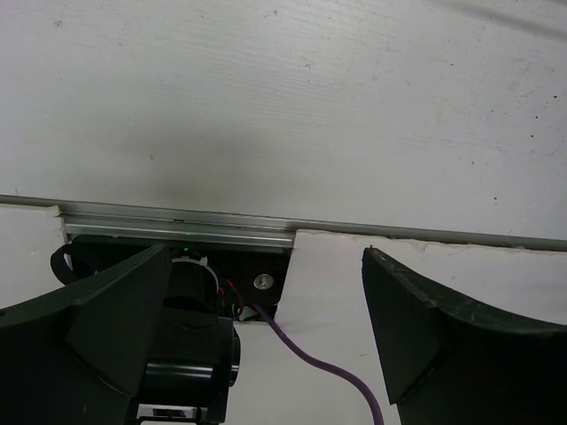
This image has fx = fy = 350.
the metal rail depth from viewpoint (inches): 11.9
